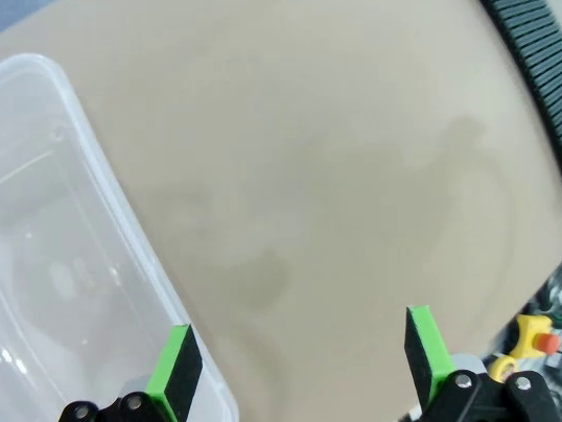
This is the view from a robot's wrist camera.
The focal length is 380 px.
[request] What's the camera's distance to the rack at (x=540, y=56), in centimeters?
[reply] 45.6
[request] Checking: how far is the box at (x=96, y=161) from my camera right now, in centimeters?
[reply] 22.5
[request] What's the depth to the surface at (x=423, y=50), in centimeters?
[reply] 41.6
[request] depth of the surface at (x=2, y=358)
Report lengths in centimeters.
[reply] 27.8
[request] Range to the surface at (x=240, y=182), in centimeters?
[reply] 35.1
[request] How much distance separates the camera from the surface at (x=220, y=148), in centimeters?
[reply] 34.8
[request] Please determine how far apart the box at (x=96, y=161) and the surface at (x=2, y=358) are. Report lengths in centimeters.
[reply] 23.9
[request] Looking at this photo, what's the depth of the surface at (x=301, y=389), in centimeters?
[reply] 35.5
